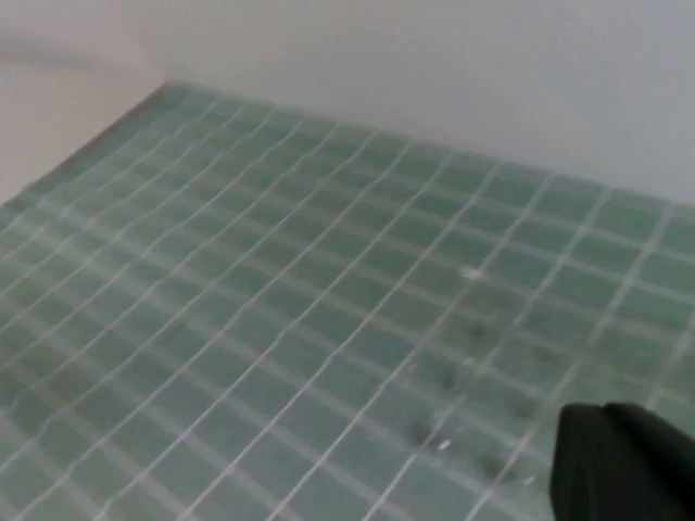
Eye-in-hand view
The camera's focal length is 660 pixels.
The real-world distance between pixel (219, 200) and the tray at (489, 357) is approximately 32 cm.
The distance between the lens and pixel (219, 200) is 64 cm.
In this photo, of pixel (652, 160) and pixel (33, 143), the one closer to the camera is pixel (652, 160).
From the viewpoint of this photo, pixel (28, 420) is 50 cm away.
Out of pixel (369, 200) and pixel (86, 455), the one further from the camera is pixel (369, 200).
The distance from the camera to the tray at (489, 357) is 44 cm.
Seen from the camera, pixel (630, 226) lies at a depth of 50 cm.
